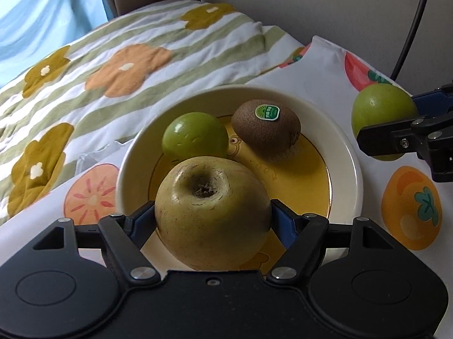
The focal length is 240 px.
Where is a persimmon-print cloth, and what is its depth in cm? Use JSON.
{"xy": [93, 92], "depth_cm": 63.9}
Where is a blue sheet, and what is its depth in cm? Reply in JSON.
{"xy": [45, 3], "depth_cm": 89.1}
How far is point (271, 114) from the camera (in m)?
0.199
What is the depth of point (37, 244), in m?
0.067
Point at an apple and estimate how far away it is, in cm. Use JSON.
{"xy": [213, 209], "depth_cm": 11.1}
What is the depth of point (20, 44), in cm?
92.9
